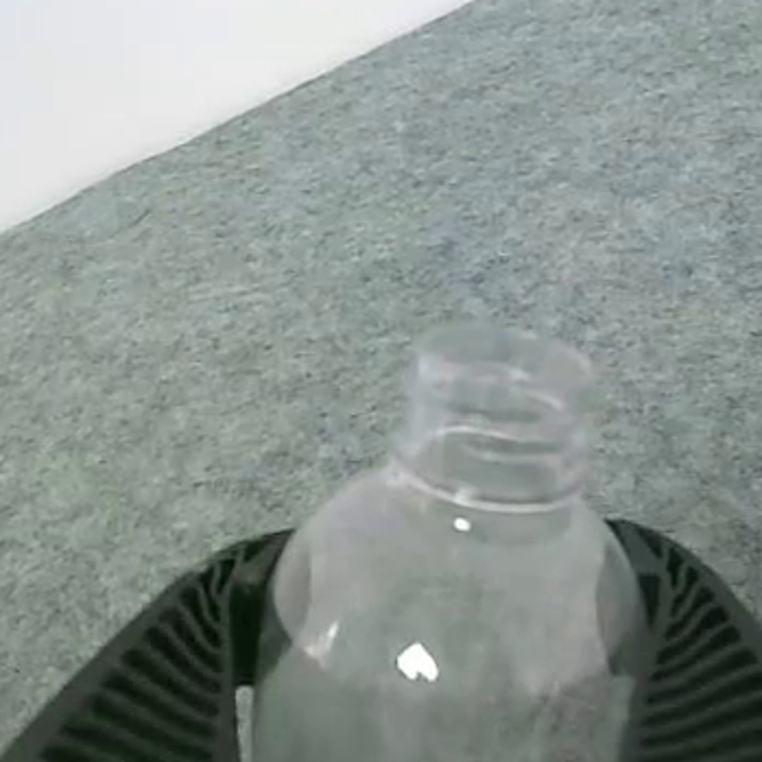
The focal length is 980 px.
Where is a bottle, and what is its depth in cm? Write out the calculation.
Pixel: (455, 621)
Edges: (270, 601), (643, 612)
Size in the image = √((643 − 270)² + (612 − 601)²) = 373 px
True size ≈ 4.3 cm
Distance = focal length × true size / size in the image = 980 × 4.3 / 373 = 11.3 cm
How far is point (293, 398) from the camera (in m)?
0.274
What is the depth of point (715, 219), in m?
0.281
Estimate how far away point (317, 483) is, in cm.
25.3
